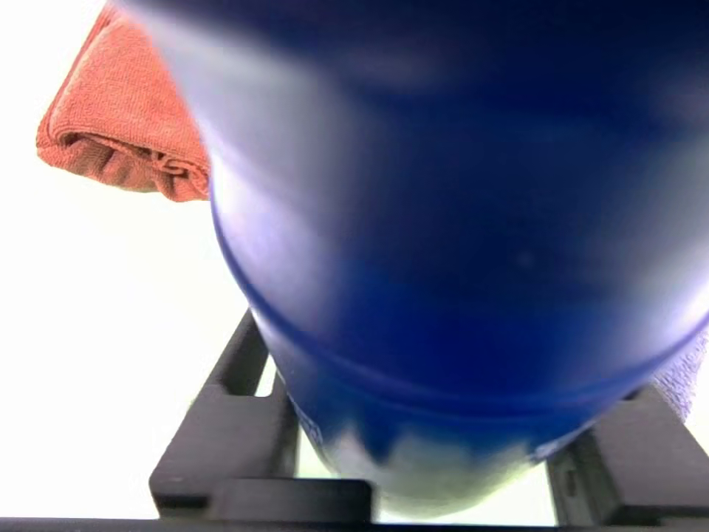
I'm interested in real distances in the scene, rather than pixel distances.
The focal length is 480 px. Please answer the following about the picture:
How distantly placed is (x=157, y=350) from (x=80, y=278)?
0.059 metres

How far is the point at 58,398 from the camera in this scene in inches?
7.74

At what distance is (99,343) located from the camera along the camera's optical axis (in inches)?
8.19

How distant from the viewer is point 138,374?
0.651 ft

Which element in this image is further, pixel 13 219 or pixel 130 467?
pixel 13 219

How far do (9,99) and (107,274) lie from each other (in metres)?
0.169

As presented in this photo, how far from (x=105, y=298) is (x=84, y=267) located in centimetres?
2.3

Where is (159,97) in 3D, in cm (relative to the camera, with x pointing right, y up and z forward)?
(-8.3, 7.2, 20.6)

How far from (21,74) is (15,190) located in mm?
108

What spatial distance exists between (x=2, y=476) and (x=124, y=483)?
4.8cm

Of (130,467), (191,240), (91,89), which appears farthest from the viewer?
(191,240)

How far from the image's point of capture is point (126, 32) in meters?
0.218

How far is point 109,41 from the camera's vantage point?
0.217 metres

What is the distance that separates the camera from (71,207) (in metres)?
0.250

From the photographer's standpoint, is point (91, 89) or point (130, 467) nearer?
point (130, 467)

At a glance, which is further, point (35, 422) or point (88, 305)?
point (88, 305)

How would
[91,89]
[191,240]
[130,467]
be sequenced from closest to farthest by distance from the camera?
[130,467], [91,89], [191,240]

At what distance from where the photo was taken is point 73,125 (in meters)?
0.198

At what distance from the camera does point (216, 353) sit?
199mm

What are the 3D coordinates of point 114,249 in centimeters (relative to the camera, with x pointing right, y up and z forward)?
(-11.5, 0.8, 23.3)

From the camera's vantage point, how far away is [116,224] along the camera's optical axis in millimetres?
241

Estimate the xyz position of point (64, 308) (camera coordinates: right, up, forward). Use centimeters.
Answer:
(-13.1, -1.9, 21.9)

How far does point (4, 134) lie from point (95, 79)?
128 mm
